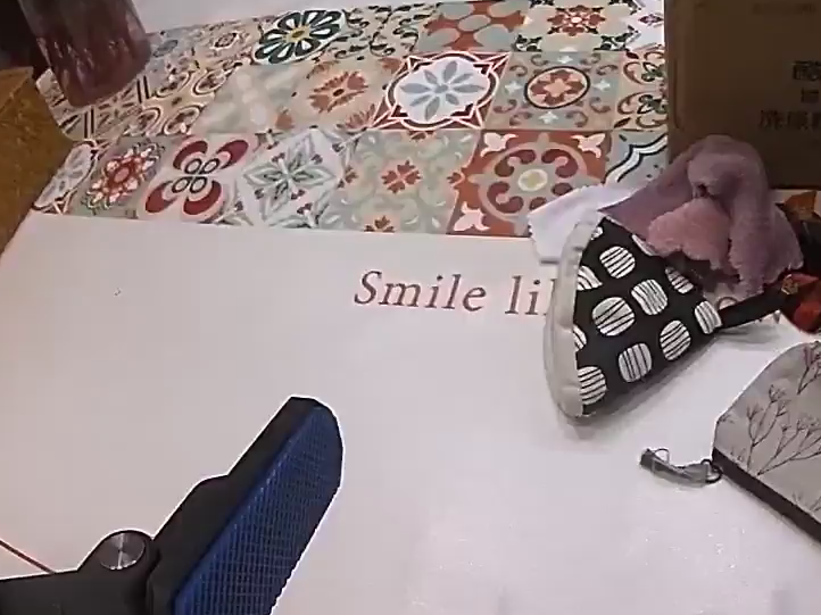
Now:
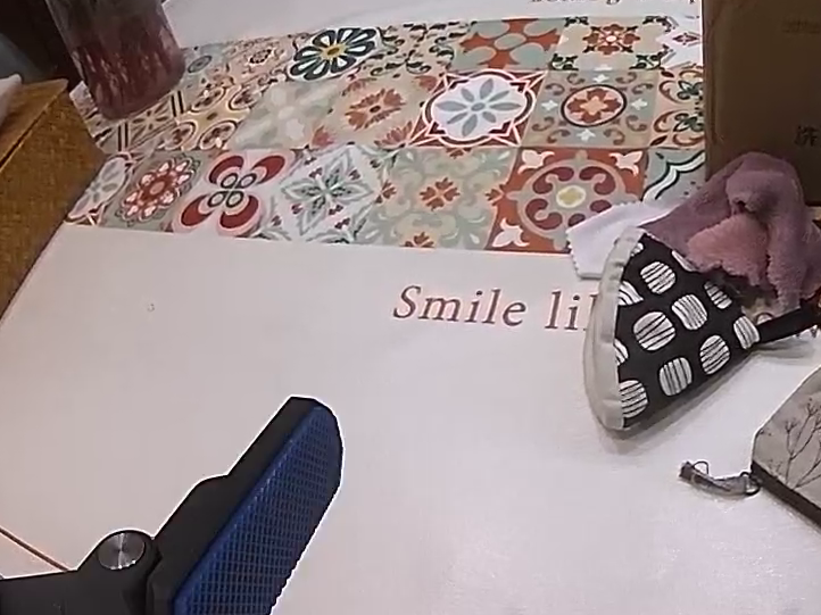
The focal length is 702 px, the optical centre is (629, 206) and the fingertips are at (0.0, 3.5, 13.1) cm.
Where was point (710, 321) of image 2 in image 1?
[670, 306]
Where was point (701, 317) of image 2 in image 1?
[661, 302]
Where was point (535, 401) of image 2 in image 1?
[495, 387]
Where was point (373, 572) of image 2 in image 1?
[347, 564]
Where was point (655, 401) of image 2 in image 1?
[615, 388]
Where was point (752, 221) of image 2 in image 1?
[714, 204]
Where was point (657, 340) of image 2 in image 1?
[617, 325]
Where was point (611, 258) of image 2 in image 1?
[570, 242]
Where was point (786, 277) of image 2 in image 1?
[748, 262]
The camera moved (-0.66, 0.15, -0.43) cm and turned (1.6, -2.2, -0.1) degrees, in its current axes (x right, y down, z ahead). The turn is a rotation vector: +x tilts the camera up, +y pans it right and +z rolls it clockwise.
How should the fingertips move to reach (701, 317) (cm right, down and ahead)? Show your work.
In image 1: (661, 302)
Lens distortion: small
Corrected for the turn = (661, 302) rotated by (-1.6, 2.2, 0.1) degrees = (688, 322)
Disparity in x = 688 - 701 = -13 px
Pixels from centre = 688 - 629 = 59 px
Depth = (focal length * move right - pixels from centre * move ahead) / disparity = (702 * (-0.66) - 59 * (-0.43)) / (-13) = (-463.32 - (-25.37)) / (-13) = -437.95 / (-13) = 33.7 cm
Right of the camera = (x - centre x) * depth / focal length = (701 - 629) * 33.7 / 702 = 3.5 cm
Down from the camera = (y - centre y) * depth / focal length = (317 - 206) * 33.7 / 702 = 5.3 cm
From the fingertips = (right, down, depth) - fingertips = (3.5, 5.3, 33.7) - (0.0, 3.5, 13.1) = (3.5, 1.8, 20.6) cm
Would closing now pinch that exact spot? no
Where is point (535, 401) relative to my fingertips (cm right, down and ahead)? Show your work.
In image 1: (495, 387)
Lens distortion: too large to triangulate
Depth by eye ≈ 35.2 cm
Right of the camera ≈ -4.9 cm
Down from the camera ≈ 10.1 cm
From the fingertips = (right, down, depth) - fingertips = (-4.9, 10.1, 35.2) - (0.0, 3.5, 13.1) = (-4.9, 6.6, 22.1) cm
Would closing now pinch that exact spot? no
